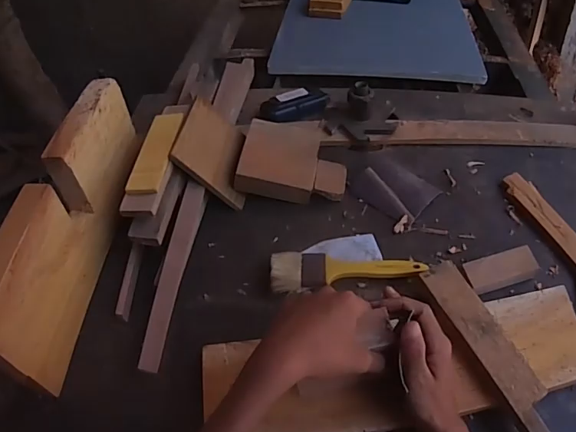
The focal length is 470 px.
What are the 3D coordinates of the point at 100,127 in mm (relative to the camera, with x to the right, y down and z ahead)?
(-236, -111, 553)

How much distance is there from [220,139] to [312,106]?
179mm

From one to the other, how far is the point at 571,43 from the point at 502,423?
1227 millimetres

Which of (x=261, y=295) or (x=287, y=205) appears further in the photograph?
(x=287, y=205)

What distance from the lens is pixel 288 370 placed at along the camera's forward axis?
1.063ft

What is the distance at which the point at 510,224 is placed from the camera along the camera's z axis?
0.559 metres

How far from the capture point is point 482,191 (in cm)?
60.0

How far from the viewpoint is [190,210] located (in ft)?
1.877

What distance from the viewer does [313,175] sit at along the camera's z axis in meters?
0.603

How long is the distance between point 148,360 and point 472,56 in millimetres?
771

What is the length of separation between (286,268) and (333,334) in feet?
0.570

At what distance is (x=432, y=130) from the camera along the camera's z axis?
67.2cm

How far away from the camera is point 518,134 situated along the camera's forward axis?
65.8 cm

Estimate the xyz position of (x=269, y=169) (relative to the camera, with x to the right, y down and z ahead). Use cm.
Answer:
(-2.4, -6.0, 60.4)

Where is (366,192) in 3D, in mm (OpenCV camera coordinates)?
(102, -30, 607)

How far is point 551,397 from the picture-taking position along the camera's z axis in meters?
0.412

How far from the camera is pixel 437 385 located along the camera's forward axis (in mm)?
357

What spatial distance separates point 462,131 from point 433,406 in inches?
17.70

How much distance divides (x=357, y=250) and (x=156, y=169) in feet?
0.838
